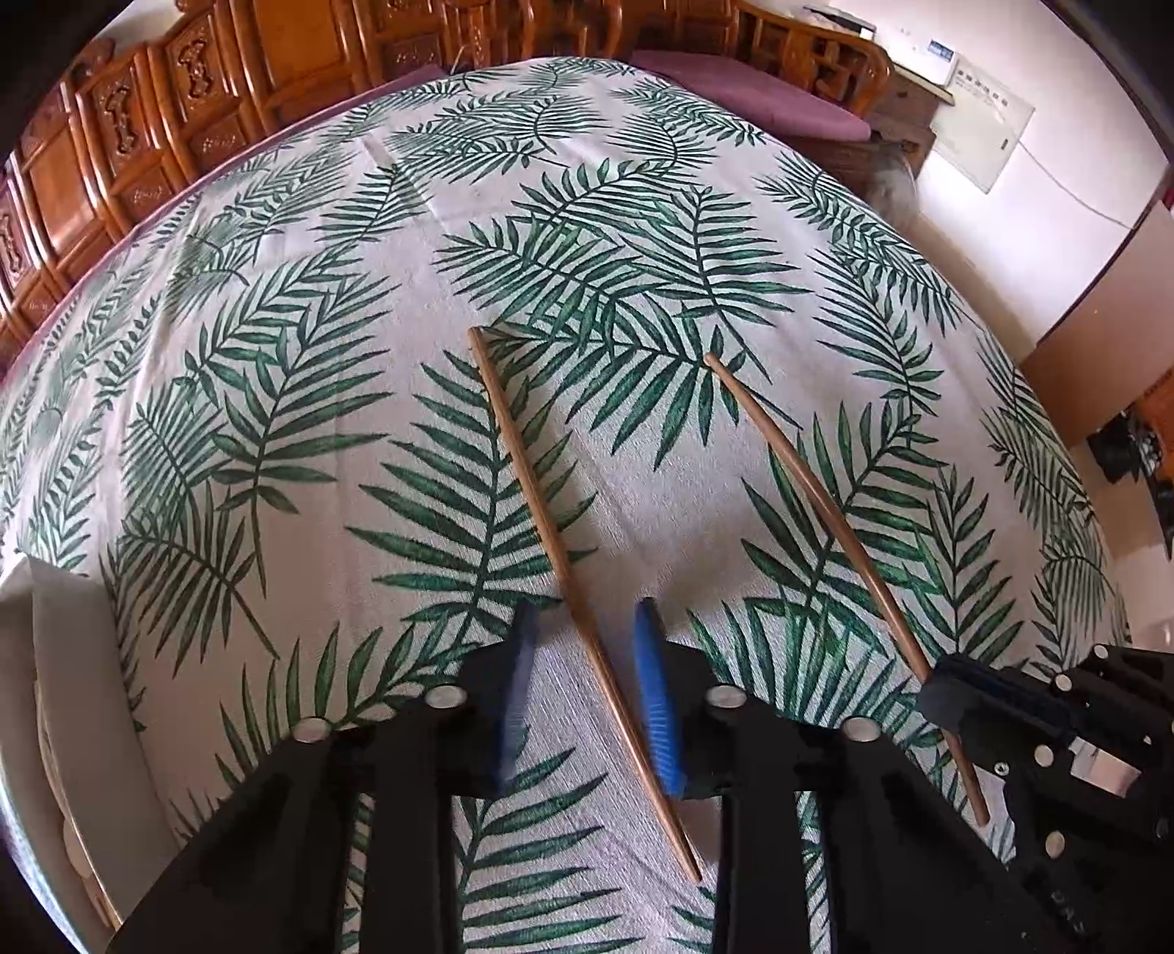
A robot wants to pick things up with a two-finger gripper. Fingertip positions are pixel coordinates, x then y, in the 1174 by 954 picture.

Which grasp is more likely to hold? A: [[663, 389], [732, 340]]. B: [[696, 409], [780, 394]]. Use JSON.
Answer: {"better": "B", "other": "slips"}

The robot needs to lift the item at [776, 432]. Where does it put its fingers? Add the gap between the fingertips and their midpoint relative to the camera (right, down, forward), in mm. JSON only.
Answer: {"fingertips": [[693, 434], [776, 368]], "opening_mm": 51, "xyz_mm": [56, -37, 157]}

